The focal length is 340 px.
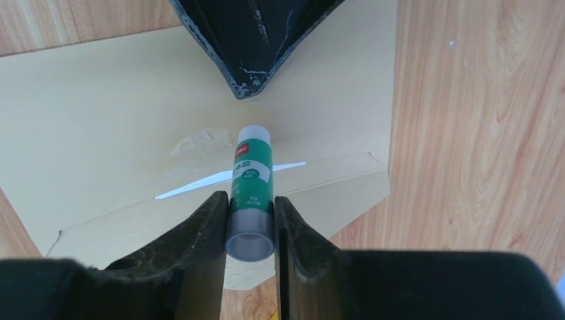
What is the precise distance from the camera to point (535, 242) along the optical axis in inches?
13.48

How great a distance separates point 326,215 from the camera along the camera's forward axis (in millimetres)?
241

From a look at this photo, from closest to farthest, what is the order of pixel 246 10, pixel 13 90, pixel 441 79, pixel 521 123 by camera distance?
pixel 246 10 → pixel 13 90 → pixel 441 79 → pixel 521 123

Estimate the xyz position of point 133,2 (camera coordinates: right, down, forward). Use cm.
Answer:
(-6.6, -7.0, 14.7)

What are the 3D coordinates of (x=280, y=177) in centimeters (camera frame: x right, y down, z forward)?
(-0.1, 1.1, 21.3)

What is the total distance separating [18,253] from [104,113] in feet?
0.329

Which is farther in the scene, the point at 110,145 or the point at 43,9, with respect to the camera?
the point at 110,145

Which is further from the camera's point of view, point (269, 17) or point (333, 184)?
point (333, 184)

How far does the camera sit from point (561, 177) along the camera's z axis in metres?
0.304

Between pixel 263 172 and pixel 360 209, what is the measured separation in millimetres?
120

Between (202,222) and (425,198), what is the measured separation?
20.9 cm

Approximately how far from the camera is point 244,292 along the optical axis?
0.830ft

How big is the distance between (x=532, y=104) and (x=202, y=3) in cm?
25.0

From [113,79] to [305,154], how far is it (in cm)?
11.5

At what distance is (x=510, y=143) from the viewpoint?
10.45 inches

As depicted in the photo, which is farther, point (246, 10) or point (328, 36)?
point (328, 36)

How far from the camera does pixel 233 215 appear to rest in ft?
0.436

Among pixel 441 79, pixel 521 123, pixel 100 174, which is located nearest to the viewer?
pixel 100 174

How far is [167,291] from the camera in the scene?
5.8 centimetres

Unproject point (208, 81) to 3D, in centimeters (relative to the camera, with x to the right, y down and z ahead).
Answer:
(-3.8, -4.0, 17.2)

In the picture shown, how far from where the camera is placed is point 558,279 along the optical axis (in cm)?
39.1

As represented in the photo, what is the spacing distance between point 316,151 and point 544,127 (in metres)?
0.188

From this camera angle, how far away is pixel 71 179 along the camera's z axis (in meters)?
0.172
